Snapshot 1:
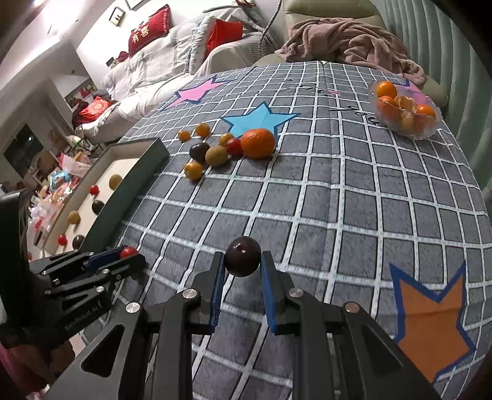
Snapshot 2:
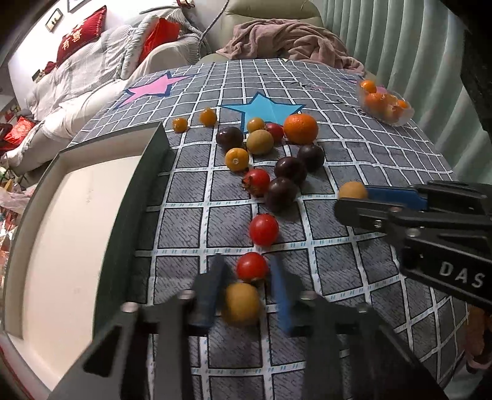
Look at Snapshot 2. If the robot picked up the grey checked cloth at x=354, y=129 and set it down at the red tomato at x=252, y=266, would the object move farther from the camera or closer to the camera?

closer

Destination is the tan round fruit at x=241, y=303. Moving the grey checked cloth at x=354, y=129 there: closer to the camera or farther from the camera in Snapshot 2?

closer

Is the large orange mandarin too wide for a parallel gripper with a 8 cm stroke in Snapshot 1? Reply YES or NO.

NO.

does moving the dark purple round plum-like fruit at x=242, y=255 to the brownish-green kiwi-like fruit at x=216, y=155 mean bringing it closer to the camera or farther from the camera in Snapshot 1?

farther

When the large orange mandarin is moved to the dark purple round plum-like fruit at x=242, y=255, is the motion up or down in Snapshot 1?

down

